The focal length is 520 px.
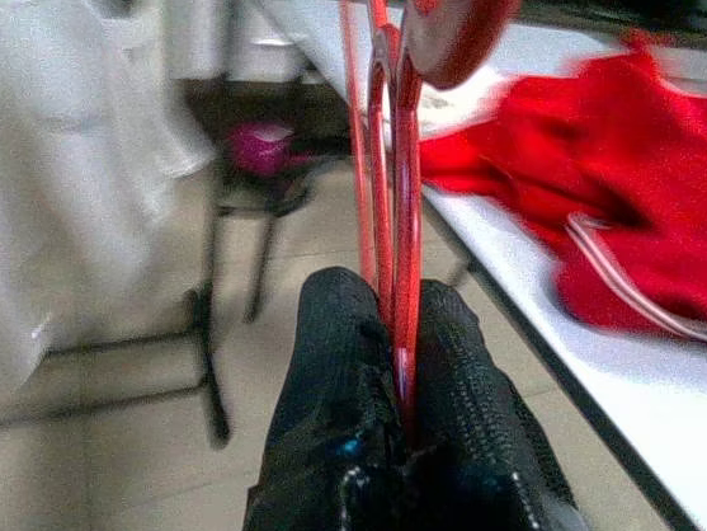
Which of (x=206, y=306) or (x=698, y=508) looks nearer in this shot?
(x=698, y=508)

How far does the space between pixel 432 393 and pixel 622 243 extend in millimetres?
319

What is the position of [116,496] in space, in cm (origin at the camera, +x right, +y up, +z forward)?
(-37.7, -36.5, 81.7)

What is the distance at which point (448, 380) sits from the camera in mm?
64

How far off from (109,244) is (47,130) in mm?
150

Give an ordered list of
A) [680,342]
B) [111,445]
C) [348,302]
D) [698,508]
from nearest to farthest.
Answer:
[348,302], [698,508], [680,342], [111,445]

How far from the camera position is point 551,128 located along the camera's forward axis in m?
0.442

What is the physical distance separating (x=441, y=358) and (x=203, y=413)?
3.052 ft

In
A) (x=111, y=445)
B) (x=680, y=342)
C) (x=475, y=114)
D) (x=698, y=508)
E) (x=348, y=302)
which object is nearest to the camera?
(x=348, y=302)

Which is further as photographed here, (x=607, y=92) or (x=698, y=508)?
(x=607, y=92)

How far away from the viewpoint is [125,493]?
0.821 m

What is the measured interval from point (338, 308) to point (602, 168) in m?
0.385

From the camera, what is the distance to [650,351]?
34.2cm

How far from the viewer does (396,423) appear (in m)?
0.063

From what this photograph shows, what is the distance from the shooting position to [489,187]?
16.97 inches

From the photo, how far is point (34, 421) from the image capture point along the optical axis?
0.858 m

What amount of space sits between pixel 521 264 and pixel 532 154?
10.6cm

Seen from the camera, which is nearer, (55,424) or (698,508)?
(698,508)

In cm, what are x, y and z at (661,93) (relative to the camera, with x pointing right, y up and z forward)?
(23.6, 13.2, 39.7)

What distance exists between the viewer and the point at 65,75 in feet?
1.769

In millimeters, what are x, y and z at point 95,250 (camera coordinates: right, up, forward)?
(-328, 19, 648)

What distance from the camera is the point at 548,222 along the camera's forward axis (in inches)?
16.07

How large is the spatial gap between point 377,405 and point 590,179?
15.36 inches
